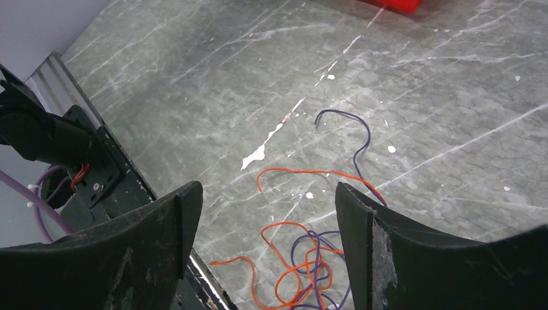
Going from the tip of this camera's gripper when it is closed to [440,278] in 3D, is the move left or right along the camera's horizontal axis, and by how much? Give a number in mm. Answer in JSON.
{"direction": "right", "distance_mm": 36}

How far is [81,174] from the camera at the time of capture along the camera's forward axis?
40.8 cm

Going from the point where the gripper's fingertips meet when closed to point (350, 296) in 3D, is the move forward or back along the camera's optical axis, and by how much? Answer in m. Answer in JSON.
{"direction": "forward", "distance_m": 0.101}

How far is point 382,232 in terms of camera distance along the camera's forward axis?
0.265 ft

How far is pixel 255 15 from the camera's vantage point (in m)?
0.408

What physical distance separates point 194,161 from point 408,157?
250 mm

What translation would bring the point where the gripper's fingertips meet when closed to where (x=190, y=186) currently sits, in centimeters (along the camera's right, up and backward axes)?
(-3.6, 0.3, 1.7)

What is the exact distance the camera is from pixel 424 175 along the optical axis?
26.1 centimetres

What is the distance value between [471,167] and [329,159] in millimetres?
129

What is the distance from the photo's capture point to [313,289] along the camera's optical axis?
263 mm

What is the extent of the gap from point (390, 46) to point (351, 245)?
275 millimetres

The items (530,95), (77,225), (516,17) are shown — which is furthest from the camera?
(77,225)

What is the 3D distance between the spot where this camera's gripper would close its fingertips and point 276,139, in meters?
0.183

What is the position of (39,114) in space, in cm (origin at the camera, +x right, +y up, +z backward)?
(-29.2, 4.8, -33.8)

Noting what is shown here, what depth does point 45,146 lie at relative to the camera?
14.01 inches

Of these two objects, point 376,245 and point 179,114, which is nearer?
point 376,245

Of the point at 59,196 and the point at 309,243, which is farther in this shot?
the point at 59,196

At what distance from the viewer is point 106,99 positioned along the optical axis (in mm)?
468

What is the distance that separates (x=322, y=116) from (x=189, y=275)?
0.232 meters

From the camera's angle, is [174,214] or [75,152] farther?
[75,152]

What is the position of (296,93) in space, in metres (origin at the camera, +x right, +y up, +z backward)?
(0.021, 0.072, -0.340)

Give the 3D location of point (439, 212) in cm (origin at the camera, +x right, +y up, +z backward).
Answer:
(14.3, -5.2, -24.7)

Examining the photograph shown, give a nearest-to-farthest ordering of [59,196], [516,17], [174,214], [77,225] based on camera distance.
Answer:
[174,214] → [516,17] → [77,225] → [59,196]

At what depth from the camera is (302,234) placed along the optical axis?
0.929 feet

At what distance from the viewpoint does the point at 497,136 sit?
250 millimetres

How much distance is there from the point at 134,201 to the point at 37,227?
18.3 cm

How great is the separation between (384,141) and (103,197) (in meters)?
0.375
